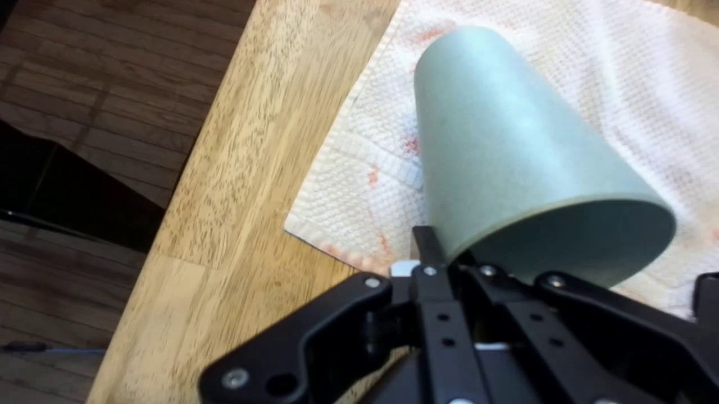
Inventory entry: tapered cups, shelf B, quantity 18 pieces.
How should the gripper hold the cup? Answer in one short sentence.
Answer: Grip it gently but firmly by the side so it doesn't slip or get crushed.
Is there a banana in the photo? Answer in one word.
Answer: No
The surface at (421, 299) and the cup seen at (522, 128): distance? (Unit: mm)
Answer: 75 mm
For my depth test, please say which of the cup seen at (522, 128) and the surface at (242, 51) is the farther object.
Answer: The surface at (242, 51)
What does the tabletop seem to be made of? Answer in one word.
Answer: Wood
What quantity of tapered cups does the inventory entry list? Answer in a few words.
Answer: 18 pieces
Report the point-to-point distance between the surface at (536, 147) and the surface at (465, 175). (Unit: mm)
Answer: 25 mm
